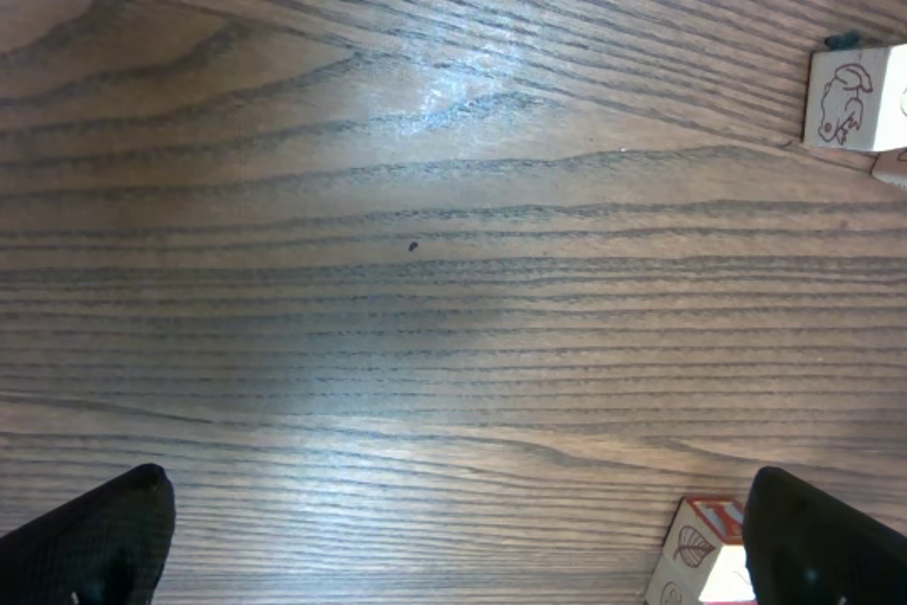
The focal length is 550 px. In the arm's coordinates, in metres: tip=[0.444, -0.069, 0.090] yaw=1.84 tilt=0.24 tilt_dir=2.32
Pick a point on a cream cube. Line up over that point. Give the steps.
Cream cube: at (887, 91)
Spot straight below the gripper: (386, 309)
Error right in the image ≈ 0.147 m
Error up in the image ≈ 0.071 m
Image right, in the arm's axes = (cos(yaw), sin(yaw)) = (cos(1.84), sin(1.84)) = (-0.266, 0.964)
Image up, in the arm's axes = (-sin(yaw), cos(yaw)) = (-0.964, -0.266)
Move = error right * image right + error up * image up = 0.147 * (-0.266, 0.964) + 0.071 * (-0.964, -0.266) = (-0.108, 0.123) m
Goal = tip + move = (0.444, -0.069) + (-0.108, 0.123) = (0.336, 0.054) m
Distance to move = sqrt((-0.108)^2 + 0.123^2) = 0.164 m
Lined up to begin with (within 0.02 m)? 0.164 >= 0.02, so no
